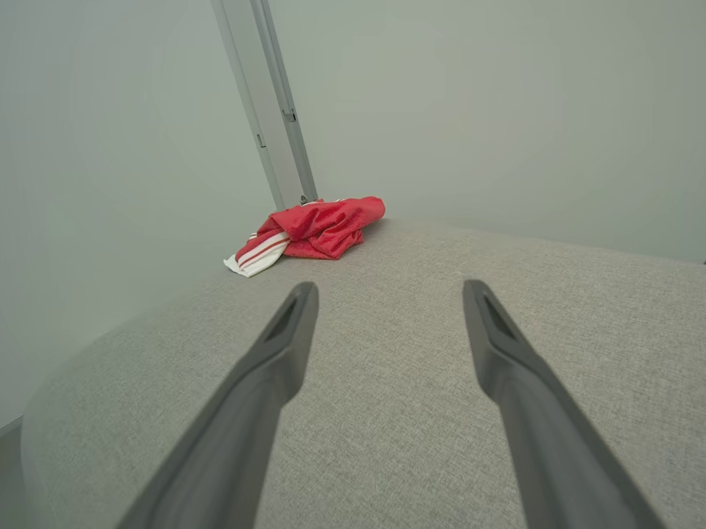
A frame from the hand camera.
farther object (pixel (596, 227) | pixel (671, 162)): pixel (596, 227)
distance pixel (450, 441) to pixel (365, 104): 0.743 m
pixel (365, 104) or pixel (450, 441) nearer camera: pixel (450, 441)
